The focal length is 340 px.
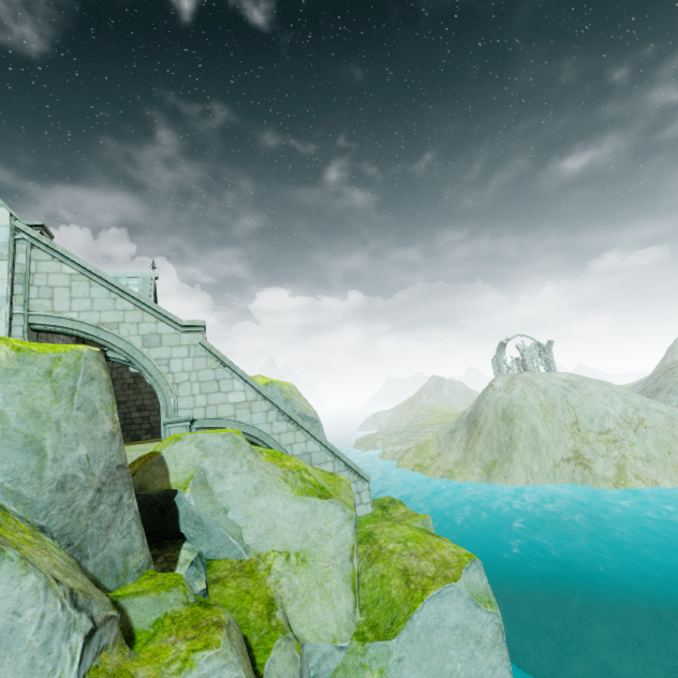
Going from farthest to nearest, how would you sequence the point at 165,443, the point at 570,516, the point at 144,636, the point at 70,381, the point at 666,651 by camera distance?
the point at 570,516 > the point at 666,651 > the point at 165,443 > the point at 70,381 > the point at 144,636

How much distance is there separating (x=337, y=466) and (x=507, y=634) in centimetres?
1767

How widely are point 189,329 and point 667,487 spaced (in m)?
30.7

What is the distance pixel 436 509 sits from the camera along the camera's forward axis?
2904 centimetres

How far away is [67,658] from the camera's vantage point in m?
3.04

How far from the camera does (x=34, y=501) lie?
395 cm

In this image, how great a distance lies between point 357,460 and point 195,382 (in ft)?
162

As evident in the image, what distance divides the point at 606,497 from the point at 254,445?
25.8 m

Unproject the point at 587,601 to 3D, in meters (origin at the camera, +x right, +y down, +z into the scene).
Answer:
(13.85, 14.67, 19.02)

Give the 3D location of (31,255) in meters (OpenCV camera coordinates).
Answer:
(-8.60, -2.31, 9.65)

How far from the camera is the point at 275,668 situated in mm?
5316

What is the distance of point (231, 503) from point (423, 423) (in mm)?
57033

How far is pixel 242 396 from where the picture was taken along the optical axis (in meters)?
10.8

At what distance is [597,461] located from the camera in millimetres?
25449

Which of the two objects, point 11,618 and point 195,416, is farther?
point 195,416

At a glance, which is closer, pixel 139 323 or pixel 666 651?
pixel 139 323

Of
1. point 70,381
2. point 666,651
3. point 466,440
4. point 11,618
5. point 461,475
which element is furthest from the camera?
point 466,440

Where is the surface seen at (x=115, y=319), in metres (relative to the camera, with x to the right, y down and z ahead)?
(-6.53, -0.56, 10.05)

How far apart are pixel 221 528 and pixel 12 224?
998 cm

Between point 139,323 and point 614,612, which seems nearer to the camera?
point 139,323

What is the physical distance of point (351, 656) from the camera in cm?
624

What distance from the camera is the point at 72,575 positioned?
11.5ft

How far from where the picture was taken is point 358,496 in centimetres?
1145
